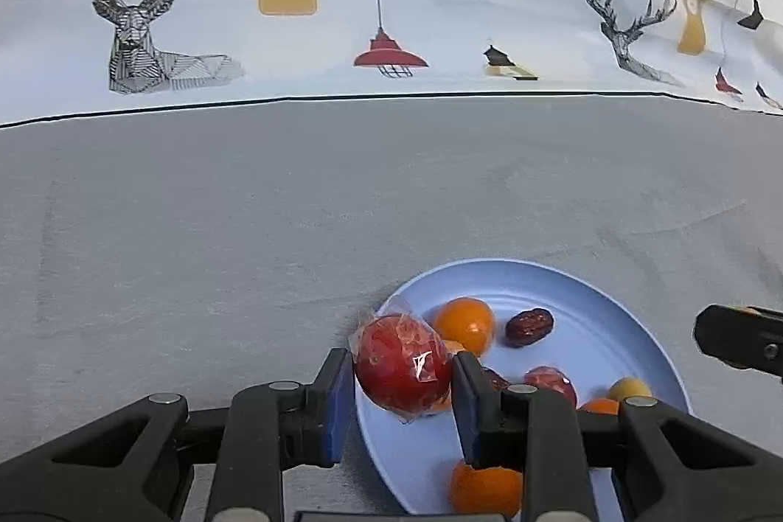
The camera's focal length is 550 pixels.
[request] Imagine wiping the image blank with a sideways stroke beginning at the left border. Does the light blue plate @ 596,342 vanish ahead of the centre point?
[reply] no
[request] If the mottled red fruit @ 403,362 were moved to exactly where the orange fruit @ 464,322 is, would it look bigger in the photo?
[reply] no
